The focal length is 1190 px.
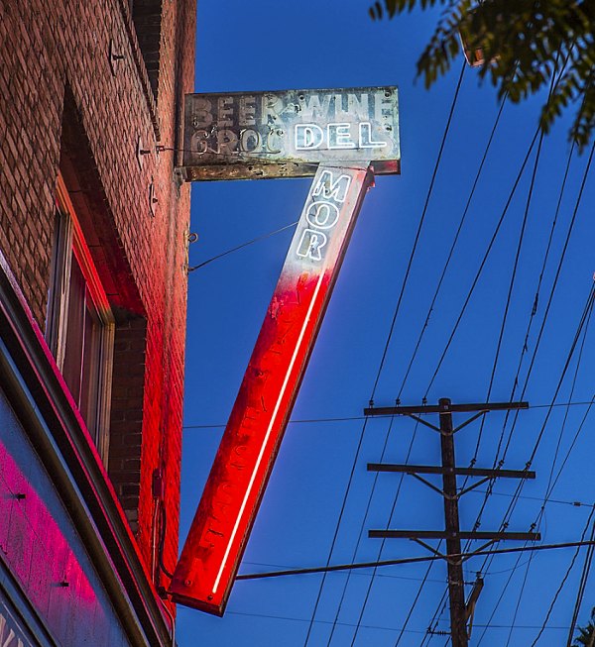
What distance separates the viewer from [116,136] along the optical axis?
983cm

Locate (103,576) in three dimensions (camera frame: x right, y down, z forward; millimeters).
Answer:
(-1355, 1767, 8344)

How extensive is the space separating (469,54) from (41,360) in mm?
2990

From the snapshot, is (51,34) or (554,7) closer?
(554,7)

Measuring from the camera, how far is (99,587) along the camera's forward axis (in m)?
8.30

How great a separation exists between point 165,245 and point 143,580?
3811 mm

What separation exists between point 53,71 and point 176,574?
4024 millimetres

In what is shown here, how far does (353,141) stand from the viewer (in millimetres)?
11875

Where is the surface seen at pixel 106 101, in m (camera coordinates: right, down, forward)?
(-1.52, -1.77, 9.52)

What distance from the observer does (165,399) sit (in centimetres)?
1175

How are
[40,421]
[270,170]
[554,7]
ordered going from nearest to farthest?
[554,7] → [40,421] → [270,170]

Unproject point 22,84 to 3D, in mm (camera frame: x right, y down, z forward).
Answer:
(-1673, -1453, 7258)

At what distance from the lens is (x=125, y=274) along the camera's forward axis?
10.2 metres

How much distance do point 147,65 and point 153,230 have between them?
5.66 feet

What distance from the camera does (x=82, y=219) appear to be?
9.66m

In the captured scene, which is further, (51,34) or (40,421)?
(51,34)

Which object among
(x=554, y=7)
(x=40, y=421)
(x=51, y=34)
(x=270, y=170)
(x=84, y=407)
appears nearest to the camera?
(x=554, y=7)

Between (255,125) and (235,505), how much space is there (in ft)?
14.2

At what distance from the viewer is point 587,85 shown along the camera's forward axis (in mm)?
3607

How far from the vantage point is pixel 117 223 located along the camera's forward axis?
31.9 ft

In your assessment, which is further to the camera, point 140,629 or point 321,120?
point 321,120

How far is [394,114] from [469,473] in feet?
33.0

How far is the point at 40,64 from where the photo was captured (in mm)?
7691
